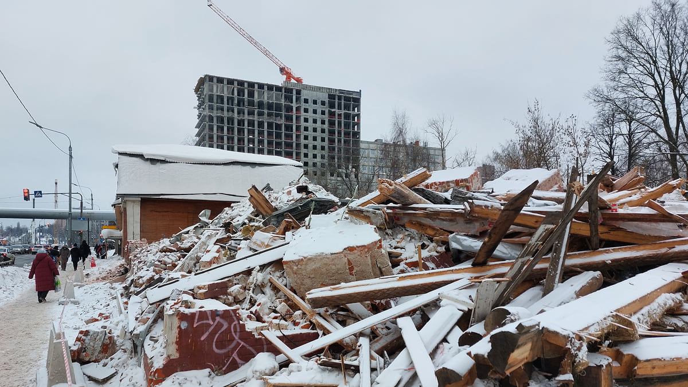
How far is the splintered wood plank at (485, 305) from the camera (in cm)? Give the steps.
Edges: (489, 278), (478, 322)
True size ≈ 35.4 cm
Size in pixels = sqrt((489 - 478)^2 + (322 - 278)^2) = 45 px
Focal length ≈ 380 px
Distance from the camera = focal length * true size / size in pixels = 380 * 35.4 / 45 = 298.9 cm
